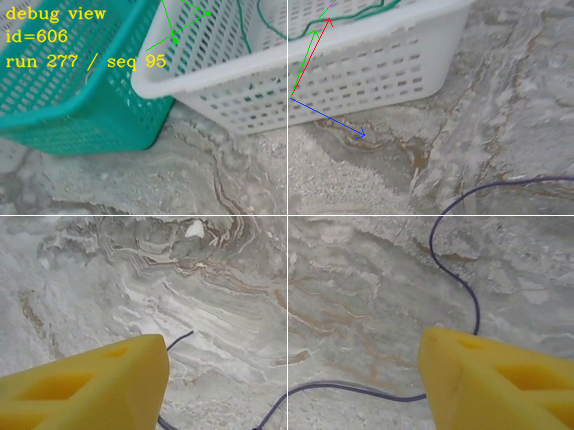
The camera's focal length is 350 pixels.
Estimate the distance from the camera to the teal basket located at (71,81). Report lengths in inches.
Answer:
20.2 inches
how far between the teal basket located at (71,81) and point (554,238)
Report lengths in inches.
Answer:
23.8 inches
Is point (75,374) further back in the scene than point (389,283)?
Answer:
no
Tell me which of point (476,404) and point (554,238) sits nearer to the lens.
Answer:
point (476,404)
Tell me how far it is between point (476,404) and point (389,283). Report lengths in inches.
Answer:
6.5 inches
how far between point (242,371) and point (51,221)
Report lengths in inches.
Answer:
12.8 inches
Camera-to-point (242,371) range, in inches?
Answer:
9.4 inches
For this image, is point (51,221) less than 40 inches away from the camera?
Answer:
yes
